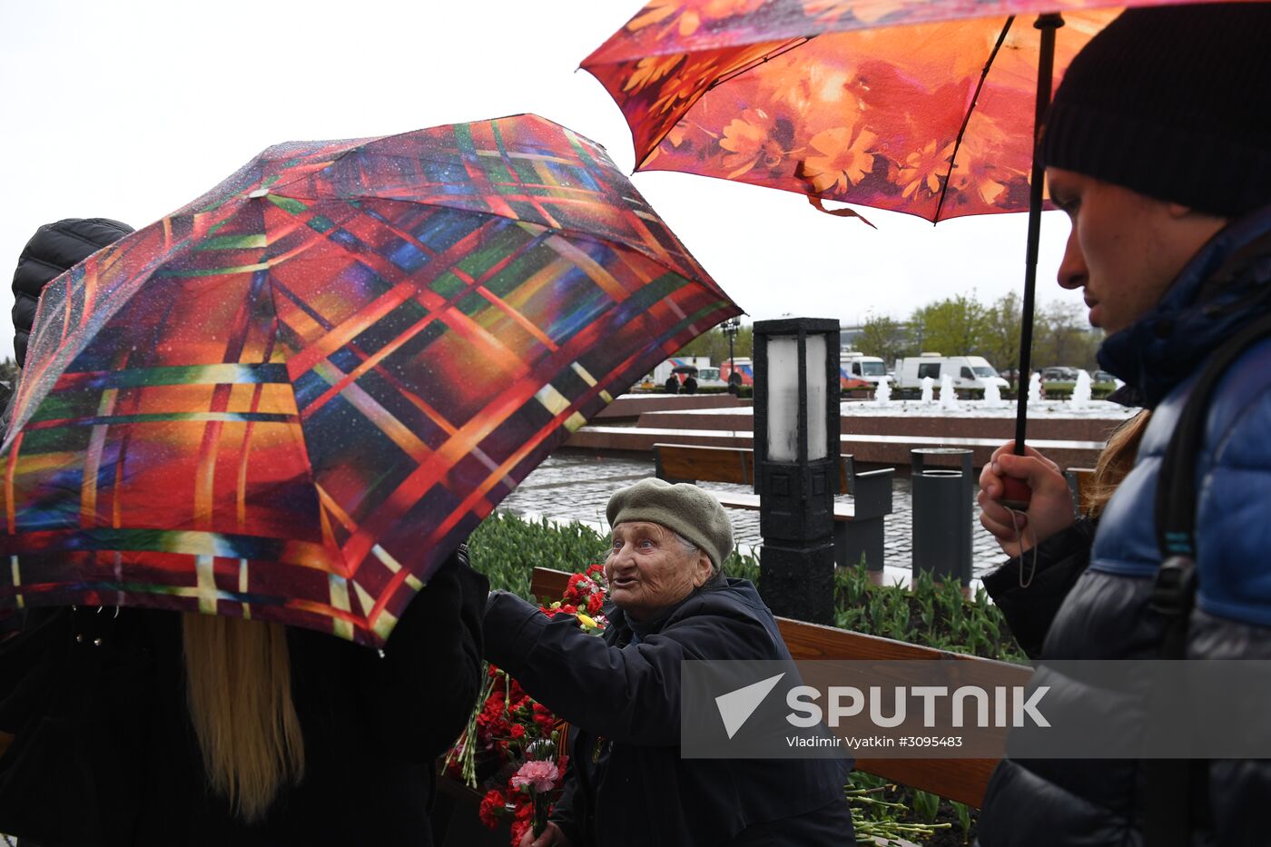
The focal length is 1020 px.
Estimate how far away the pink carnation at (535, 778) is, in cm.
247.5
